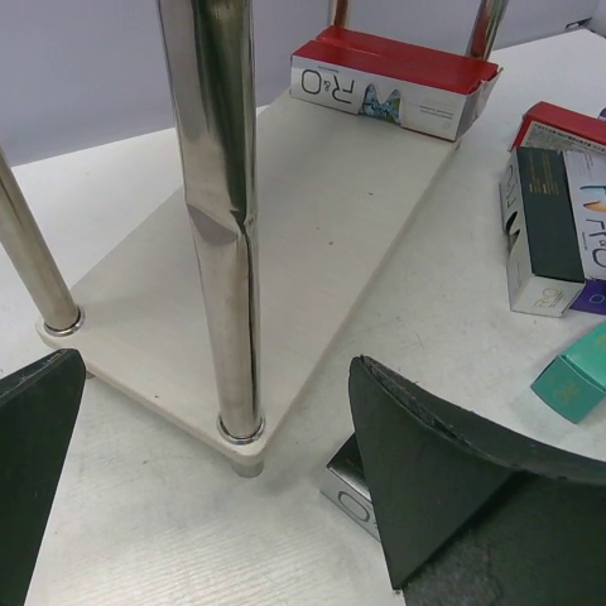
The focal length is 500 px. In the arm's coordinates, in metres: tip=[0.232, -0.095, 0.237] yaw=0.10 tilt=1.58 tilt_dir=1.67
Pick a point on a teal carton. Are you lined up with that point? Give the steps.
Teal carton: pixel (600, 362)
Where the gripper would land, going straight down: (243, 558)
Offset right in the picture ≈ 0.251 m
Offset up in the picture ≈ 0.110 m
Picture right, in the arm's axes = (cos(yaw), sin(yaw)) = (cos(0.10), sin(0.10)) = (0.995, 0.100)
Picture up, in the arm's axes = (-sin(yaw), cos(yaw)) = (-0.100, 0.995)
Move = offset right × picture right + offset up × picture up = 0.251 × (0.995, 0.100) + 0.110 × (-0.100, 0.995) = (0.239, 0.135) m
New position = tip + move = (0.232, -0.095) + (0.239, 0.135) = (0.471, 0.040) m
Length of the move = √(0.239² + 0.135²) = 0.274 m
Lined up (within 0.02 m)? 0.274 ≥ 0.02, so no
